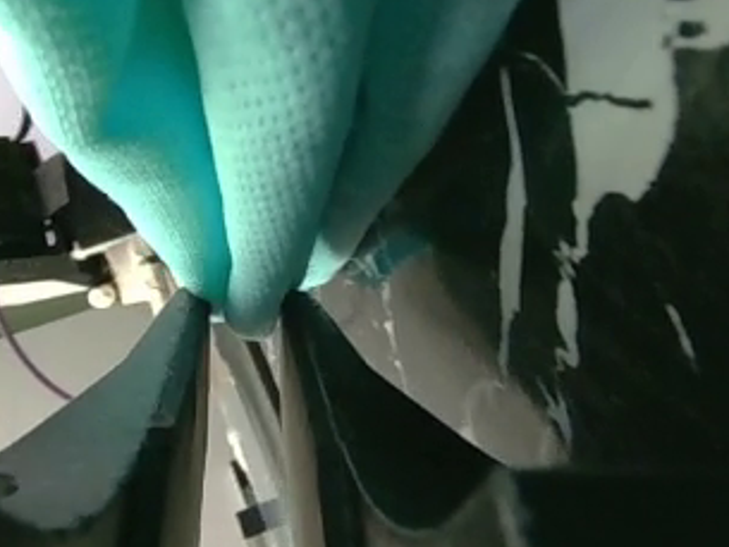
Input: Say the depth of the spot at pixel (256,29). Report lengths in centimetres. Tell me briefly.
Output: Somewhere near 7.4 centimeters.
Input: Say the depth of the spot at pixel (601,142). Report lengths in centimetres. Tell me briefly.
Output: Somewhere near 6.9 centimeters.
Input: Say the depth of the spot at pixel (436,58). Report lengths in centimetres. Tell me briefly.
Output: Somewhere near 7.8 centimeters.
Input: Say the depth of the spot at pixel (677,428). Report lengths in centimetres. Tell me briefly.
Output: Somewhere near 7.4 centimeters.
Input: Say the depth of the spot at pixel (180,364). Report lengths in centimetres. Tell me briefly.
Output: Somewhere near 10.8 centimeters.
